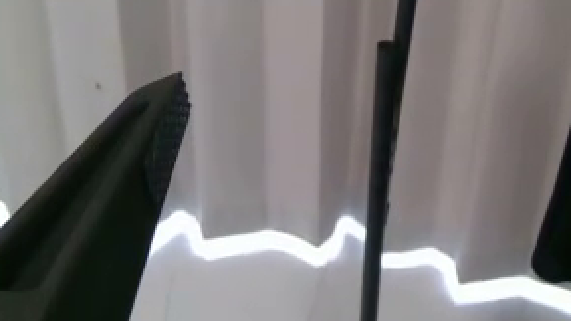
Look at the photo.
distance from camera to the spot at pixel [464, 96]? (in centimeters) 129.8 centimeters
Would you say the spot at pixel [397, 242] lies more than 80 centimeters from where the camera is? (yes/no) Yes
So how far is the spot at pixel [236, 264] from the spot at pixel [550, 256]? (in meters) 0.737 meters
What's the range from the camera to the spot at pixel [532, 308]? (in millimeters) 1347 millimeters
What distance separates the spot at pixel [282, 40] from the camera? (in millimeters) 1301 millimeters
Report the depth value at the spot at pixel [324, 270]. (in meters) 1.436 meters
